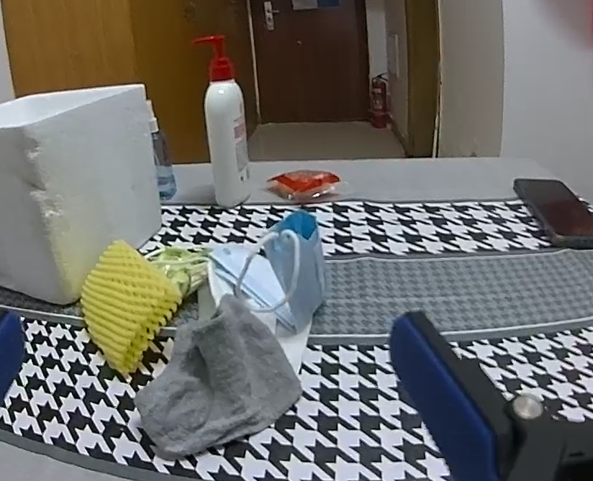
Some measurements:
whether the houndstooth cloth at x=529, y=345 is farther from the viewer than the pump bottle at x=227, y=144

No

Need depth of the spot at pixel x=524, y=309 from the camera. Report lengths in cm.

32.2

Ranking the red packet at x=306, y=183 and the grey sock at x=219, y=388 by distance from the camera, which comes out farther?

red packet

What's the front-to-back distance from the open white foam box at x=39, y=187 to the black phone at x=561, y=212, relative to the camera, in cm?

15.0

